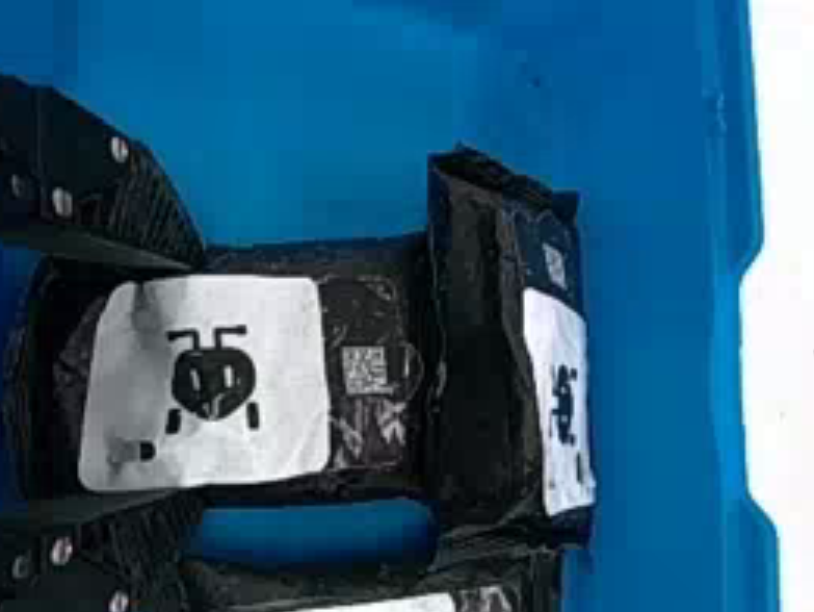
Question: For the labelled black packet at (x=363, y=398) to end up at the white label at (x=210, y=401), does it shift right or left?
Answer: left

Question: Is the labelled black packet thinner than 100 mm in width?
Answer: yes

Question: Does the white label measure over 100 mm across?
Answer: no

